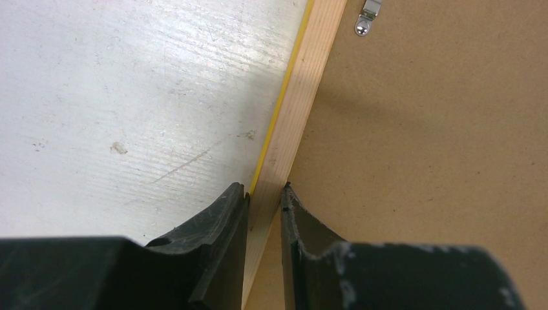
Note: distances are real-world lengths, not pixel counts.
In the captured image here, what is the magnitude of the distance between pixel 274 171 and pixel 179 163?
5.4cm

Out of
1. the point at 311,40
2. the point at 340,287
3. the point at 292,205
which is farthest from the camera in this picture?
the point at 311,40

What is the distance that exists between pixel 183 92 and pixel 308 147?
0.073 metres

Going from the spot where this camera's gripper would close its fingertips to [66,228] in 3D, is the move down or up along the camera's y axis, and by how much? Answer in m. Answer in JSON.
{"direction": "down", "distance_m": 0.023}

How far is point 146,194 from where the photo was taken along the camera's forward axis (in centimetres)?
15.8

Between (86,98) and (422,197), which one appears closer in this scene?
(86,98)

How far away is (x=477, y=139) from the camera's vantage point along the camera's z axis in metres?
0.162

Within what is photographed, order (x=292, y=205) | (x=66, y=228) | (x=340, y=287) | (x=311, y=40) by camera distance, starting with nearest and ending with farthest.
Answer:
1. (x=340, y=287)
2. (x=292, y=205)
3. (x=311, y=40)
4. (x=66, y=228)

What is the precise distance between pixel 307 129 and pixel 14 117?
153 millimetres

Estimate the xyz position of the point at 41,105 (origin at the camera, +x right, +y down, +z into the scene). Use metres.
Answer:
(-0.119, -0.027, 0.142)

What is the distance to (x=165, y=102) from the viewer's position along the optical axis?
0.147m

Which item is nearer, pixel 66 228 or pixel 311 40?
pixel 311 40

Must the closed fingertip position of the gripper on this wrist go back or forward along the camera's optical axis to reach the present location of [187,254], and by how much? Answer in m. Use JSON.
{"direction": "back", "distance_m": 0.110}

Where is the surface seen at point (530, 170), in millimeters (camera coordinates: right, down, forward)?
(159, 8, 170)

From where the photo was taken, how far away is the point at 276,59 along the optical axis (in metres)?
0.147

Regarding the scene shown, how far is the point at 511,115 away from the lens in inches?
6.28

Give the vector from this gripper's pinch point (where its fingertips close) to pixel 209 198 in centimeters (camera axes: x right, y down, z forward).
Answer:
(-3.2, 0.6, 1.2)

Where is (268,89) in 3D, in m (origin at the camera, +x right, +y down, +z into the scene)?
(-0.002, -0.037, 0.151)

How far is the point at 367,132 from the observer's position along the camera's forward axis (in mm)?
157

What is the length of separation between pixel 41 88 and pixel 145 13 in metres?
0.066

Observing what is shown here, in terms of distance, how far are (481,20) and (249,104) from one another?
0.129 metres

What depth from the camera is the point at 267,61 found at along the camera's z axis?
14.7 cm

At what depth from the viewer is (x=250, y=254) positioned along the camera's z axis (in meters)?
0.092

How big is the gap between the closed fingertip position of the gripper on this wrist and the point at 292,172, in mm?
21

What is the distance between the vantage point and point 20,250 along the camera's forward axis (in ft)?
0.109

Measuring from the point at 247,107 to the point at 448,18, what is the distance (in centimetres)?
11.4
